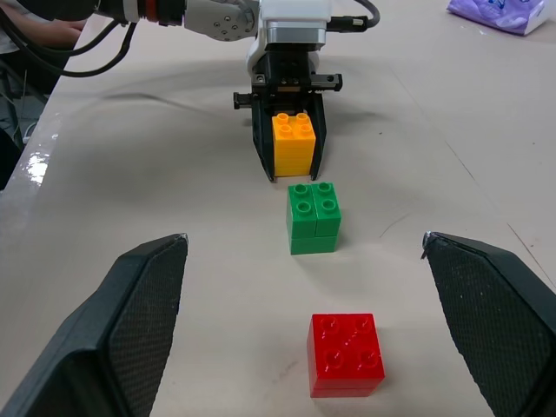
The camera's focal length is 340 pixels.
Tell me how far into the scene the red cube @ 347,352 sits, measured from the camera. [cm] 15.2
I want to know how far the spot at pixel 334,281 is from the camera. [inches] 8.6
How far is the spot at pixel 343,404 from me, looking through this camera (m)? 0.170
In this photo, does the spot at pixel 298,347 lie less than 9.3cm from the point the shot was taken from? no
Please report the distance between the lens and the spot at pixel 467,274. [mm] 81
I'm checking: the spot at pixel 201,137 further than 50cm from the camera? no
